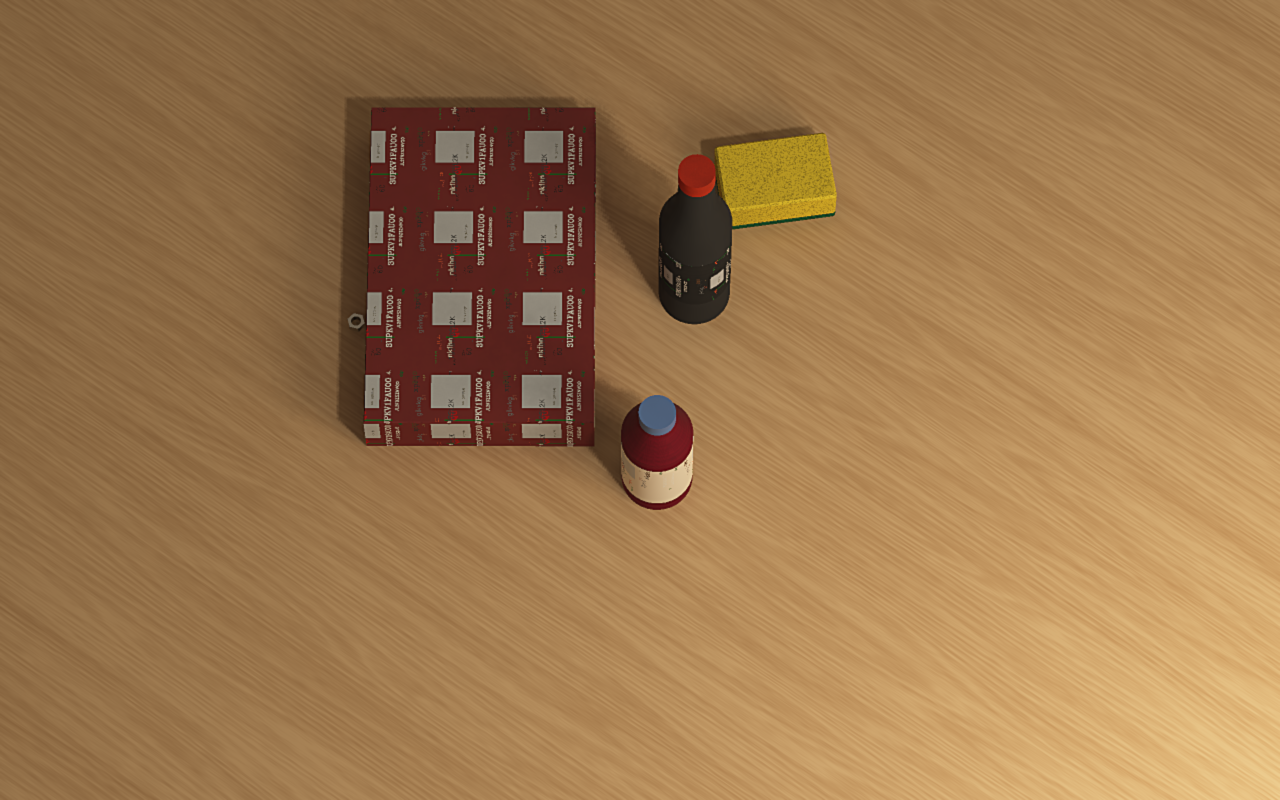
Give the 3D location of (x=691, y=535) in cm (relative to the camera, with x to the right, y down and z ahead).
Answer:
(4.2, 11.2, 413.9)

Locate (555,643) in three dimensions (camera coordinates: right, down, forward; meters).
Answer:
(-0.069, 0.199, 4.101)

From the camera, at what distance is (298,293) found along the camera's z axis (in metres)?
4.227

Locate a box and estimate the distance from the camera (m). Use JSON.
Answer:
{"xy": [481, 277], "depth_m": 4.176}

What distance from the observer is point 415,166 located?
4217mm

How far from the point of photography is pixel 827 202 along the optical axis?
4227 millimetres

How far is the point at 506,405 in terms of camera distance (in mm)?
4130

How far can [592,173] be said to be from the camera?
4.215 m

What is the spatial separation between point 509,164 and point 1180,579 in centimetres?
65.8

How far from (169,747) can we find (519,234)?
1.705 feet

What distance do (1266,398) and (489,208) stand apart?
66.7 centimetres

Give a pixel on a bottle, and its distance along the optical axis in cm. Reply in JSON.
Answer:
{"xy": [695, 246], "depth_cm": 408.1}

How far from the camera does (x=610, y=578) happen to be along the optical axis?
412.4 cm

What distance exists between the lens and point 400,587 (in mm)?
4121

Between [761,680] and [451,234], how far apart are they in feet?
1.505

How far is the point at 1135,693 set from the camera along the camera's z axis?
13.397ft
